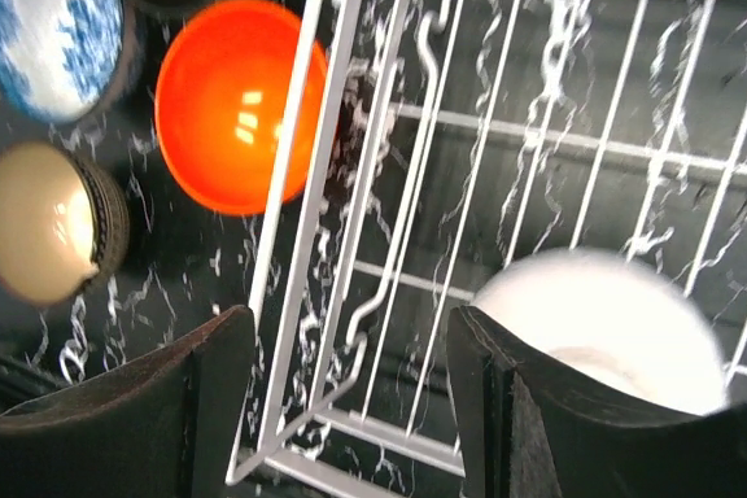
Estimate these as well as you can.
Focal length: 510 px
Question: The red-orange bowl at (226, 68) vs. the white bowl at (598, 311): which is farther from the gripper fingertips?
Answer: the red-orange bowl

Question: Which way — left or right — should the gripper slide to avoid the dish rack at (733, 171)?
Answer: left

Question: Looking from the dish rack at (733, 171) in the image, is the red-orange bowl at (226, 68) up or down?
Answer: up

